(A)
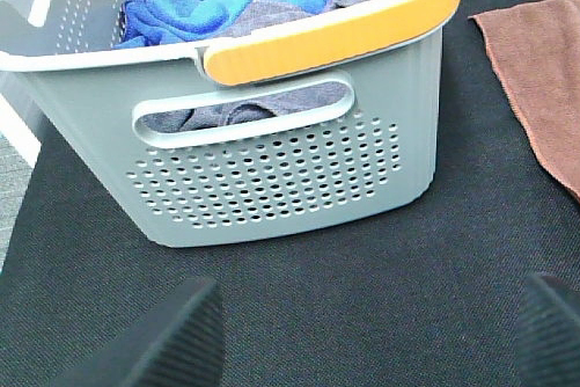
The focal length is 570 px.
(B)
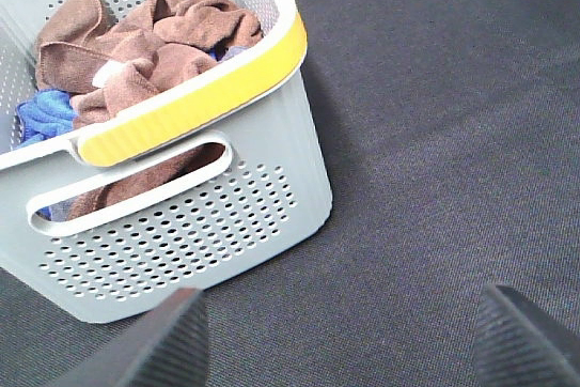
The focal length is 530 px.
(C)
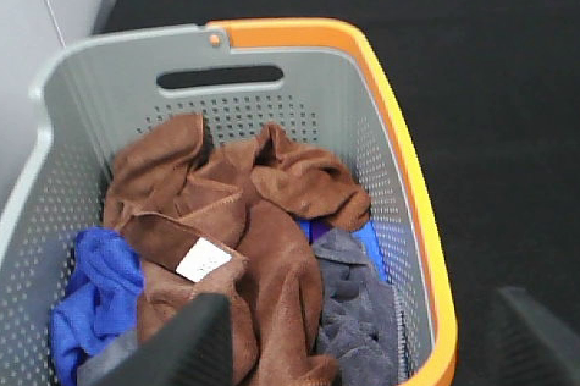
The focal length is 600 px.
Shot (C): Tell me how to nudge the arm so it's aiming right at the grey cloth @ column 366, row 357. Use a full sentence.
The end effector points straight at the grey cloth @ column 366, row 357 after shifting 0.4 inches right and 6.7 inches down.
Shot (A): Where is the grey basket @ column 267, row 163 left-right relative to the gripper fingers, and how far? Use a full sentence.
The lateral shift required before the jaws line up with the grey basket @ column 267, row 163 is 2.3 inches left.
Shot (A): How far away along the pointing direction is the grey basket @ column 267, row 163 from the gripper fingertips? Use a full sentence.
Looking down the gripper's axis, the fingertips are behind the grey basket @ column 267, row 163 by 9.1 inches.
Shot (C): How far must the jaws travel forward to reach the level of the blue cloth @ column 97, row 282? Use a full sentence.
The approach depth from the fingertips to the blue cloth @ column 97, row 282 is about 11.7 inches.
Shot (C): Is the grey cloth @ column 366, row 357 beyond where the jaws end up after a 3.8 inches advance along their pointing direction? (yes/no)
Yes.
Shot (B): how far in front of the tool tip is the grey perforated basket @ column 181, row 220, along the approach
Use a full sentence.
The gripper's remaining advance to be level with the grey perforated basket @ column 181, row 220 is 8.8 inches.
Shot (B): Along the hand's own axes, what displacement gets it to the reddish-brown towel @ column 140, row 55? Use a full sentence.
Relative to the jaws and in their own frame, the reddish-brown towel @ column 140, row 55 is 7.0 inches left, 0.4 inches up and 15.8 inches forward.
